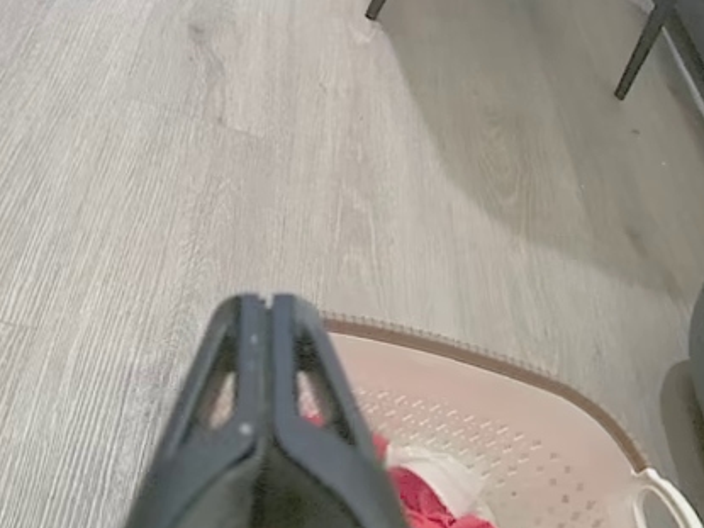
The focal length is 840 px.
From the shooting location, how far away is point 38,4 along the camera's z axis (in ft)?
2.865

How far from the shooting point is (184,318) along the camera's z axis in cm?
67.4

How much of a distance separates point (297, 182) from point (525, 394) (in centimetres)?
35.6

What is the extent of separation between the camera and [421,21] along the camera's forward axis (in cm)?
116.3

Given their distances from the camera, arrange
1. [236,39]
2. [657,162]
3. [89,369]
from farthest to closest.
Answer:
1. [657,162]
2. [236,39]
3. [89,369]

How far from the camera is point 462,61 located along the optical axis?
112.3cm

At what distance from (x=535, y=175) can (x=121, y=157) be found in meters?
0.496

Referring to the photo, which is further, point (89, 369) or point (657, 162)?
point (657, 162)

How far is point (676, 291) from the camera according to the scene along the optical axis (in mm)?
952

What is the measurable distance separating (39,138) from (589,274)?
58.4 cm

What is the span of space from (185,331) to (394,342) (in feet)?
0.651

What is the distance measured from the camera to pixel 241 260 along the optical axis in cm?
74.0

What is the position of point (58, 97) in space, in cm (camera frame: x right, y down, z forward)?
(-28.9, -16.4, 78.8)

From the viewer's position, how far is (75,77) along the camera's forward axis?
2.683ft

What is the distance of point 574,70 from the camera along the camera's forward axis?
1.231 m

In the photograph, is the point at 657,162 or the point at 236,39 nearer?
the point at 236,39

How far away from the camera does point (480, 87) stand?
1099 millimetres

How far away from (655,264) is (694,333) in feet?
0.687

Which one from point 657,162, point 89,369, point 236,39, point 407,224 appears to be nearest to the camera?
point 89,369

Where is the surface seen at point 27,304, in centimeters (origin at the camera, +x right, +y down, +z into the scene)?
(-25.0, 3.1, 62.5)

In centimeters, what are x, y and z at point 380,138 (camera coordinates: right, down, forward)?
(3.1, -14.4, 93.7)

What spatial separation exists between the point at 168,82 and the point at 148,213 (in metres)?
0.198

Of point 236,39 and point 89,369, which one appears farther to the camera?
point 236,39
